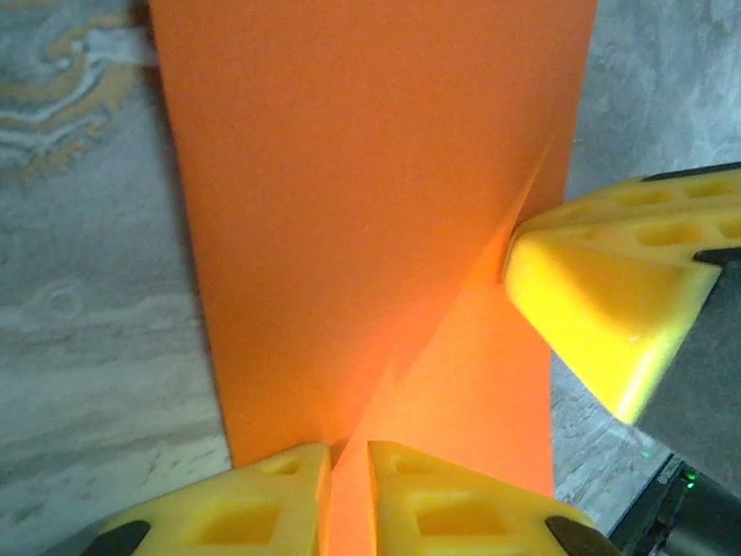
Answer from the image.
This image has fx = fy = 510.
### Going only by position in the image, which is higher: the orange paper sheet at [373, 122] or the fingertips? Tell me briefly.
In the image, the orange paper sheet at [373, 122] appears higher than the fingertips.

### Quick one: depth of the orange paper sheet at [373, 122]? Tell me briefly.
Maybe 3.0 inches.

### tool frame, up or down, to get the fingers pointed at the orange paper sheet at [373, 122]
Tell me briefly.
Move the gripper up.

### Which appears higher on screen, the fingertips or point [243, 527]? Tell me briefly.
The fingertips are higher in the 2D image.

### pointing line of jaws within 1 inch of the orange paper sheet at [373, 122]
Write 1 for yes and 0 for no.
0

